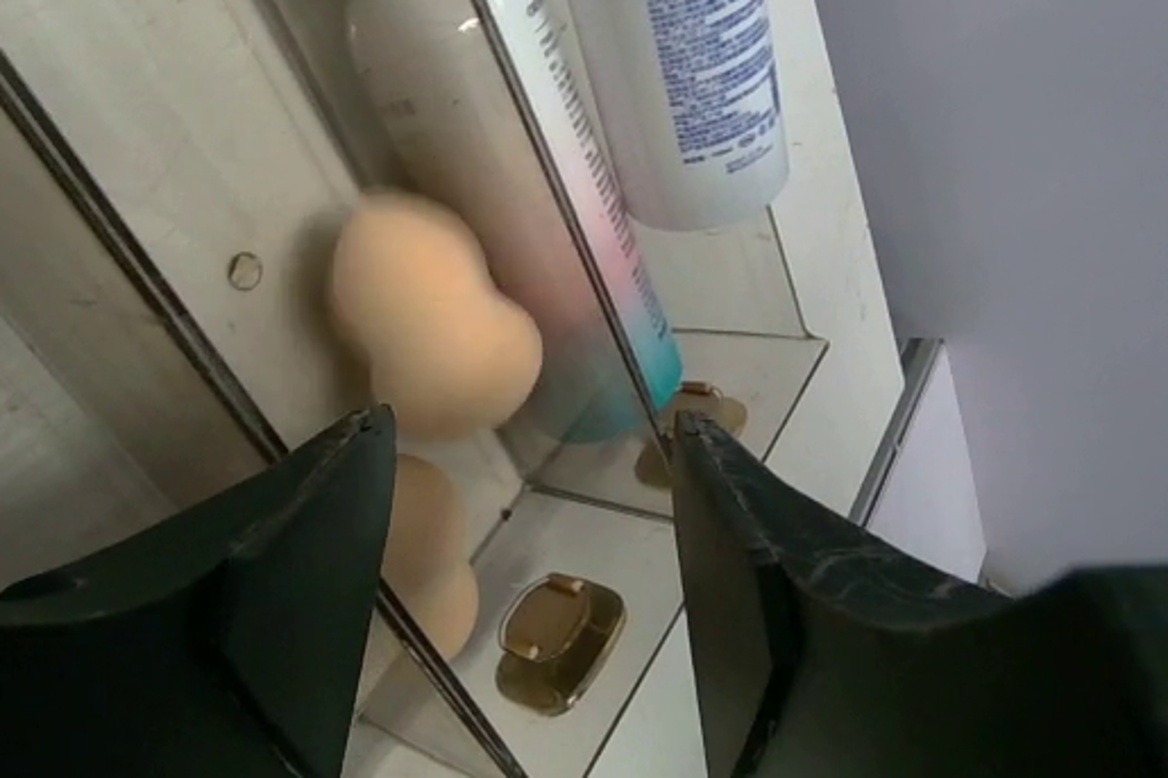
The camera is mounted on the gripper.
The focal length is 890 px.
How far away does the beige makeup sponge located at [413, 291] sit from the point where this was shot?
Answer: Around 18.8 cm.
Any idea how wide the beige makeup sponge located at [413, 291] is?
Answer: Around 3.2 cm.
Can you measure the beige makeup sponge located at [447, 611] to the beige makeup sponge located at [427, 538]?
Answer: Around 2.0 cm.
